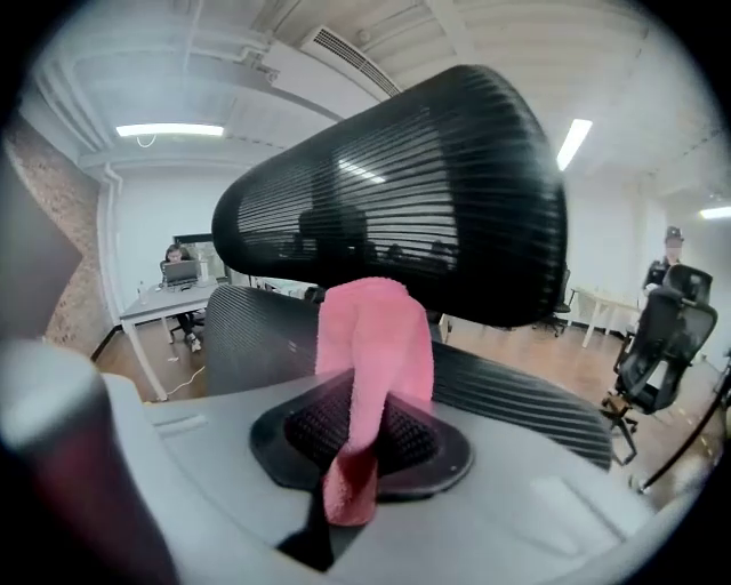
In this image, the depth of the cloth at pixel x=375, y=343 is roughly 9 centimeters.
The z-distance from the camera to the spot at x=320, y=441 is 7 centimeters.
The depth of the spot at x=224, y=328 is 21 centimeters.
